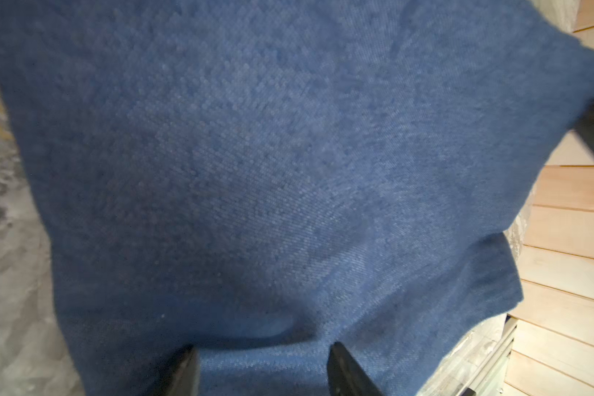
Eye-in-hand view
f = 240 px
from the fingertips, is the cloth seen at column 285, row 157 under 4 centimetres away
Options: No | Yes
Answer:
No
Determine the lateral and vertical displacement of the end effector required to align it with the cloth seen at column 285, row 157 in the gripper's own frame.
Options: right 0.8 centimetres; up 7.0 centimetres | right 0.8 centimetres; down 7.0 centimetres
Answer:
right 0.8 centimetres; up 7.0 centimetres
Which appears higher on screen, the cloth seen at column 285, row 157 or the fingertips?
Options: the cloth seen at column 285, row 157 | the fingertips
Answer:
the cloth seen at column 285, row 157
